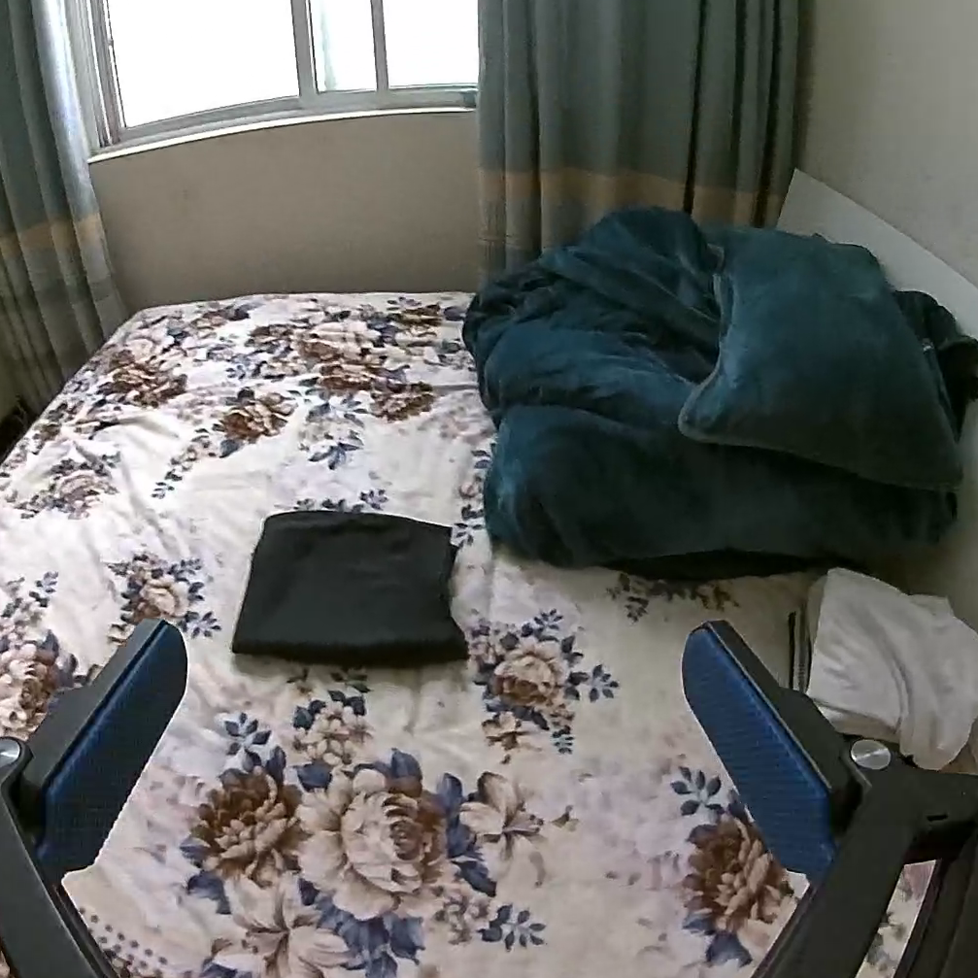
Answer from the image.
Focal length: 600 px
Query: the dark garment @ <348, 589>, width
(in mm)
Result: 294
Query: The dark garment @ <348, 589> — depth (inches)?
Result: 33
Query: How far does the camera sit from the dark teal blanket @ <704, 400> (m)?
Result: 0.73
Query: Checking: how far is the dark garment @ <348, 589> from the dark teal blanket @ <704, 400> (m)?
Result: 0.55
